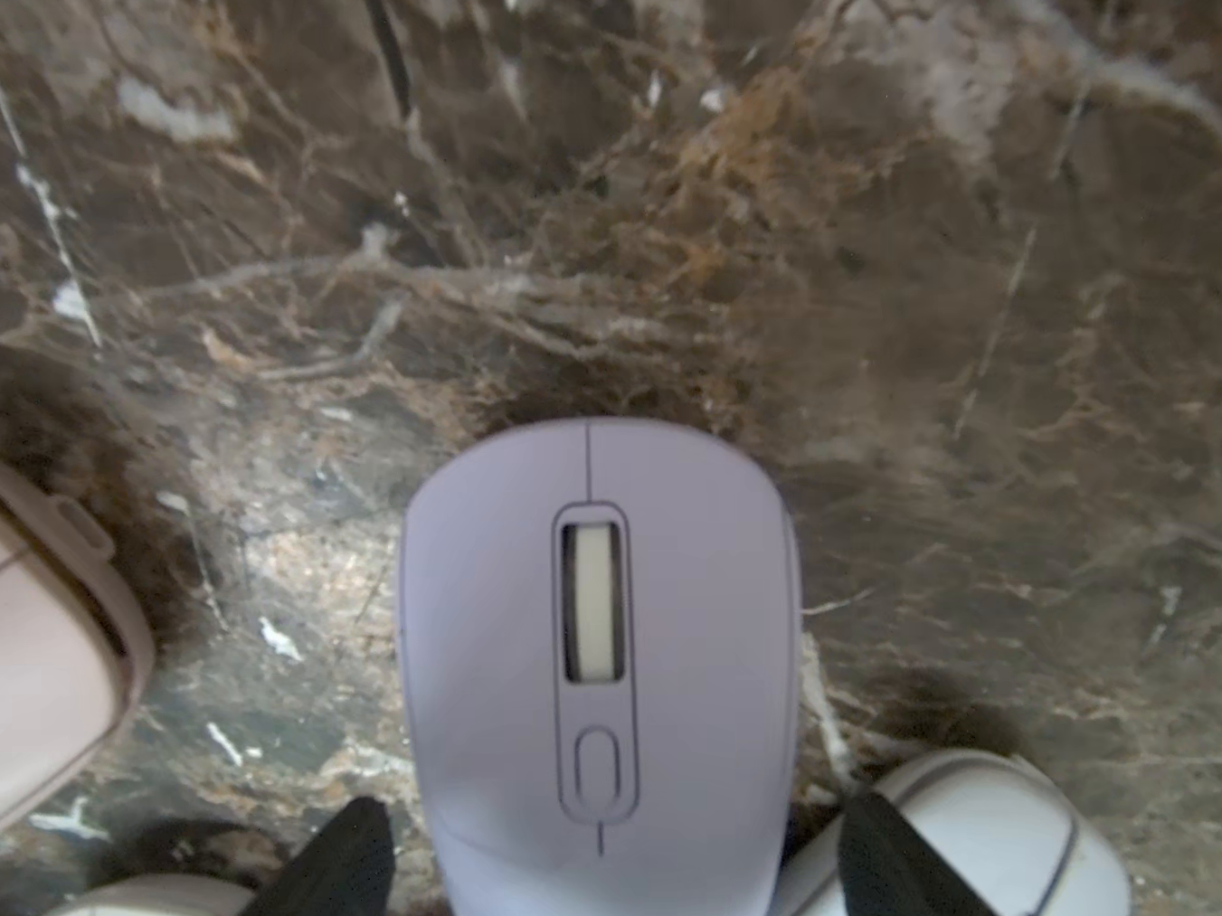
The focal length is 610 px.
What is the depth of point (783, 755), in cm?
8.6
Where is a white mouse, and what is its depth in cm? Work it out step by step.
Pixel: (598, 572)
Opposite edges: (409, 721), (795, 721)
Apparent size = 795 - 409 = 386 px
True size ≈ 5.4 cm
Distance = focal length * true size / apparent size = 610 * 5.4 / 386 = 8.5 cm
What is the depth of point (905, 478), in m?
0.102
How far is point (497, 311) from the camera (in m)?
0.094
